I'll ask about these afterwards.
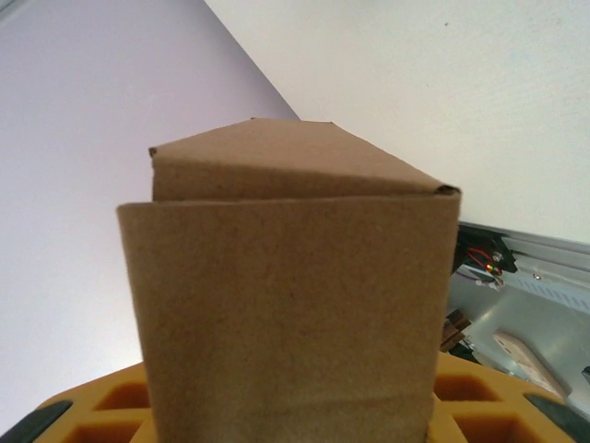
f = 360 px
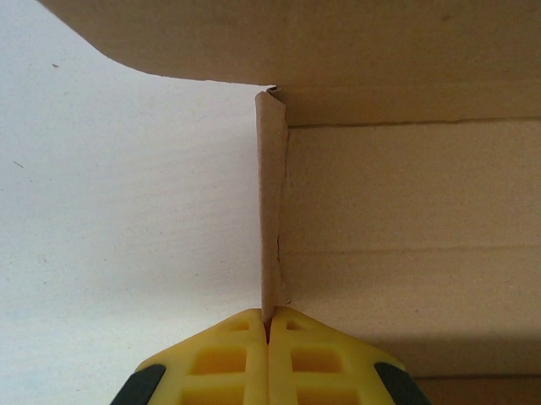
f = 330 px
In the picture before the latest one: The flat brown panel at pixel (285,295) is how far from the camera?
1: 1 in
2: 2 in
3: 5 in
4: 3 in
2
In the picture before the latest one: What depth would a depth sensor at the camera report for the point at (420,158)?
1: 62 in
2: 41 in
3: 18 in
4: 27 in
3
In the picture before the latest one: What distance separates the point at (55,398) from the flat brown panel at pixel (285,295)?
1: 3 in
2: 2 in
2
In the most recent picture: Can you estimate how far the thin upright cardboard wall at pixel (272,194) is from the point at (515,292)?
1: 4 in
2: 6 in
1
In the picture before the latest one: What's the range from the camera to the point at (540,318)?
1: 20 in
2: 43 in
1
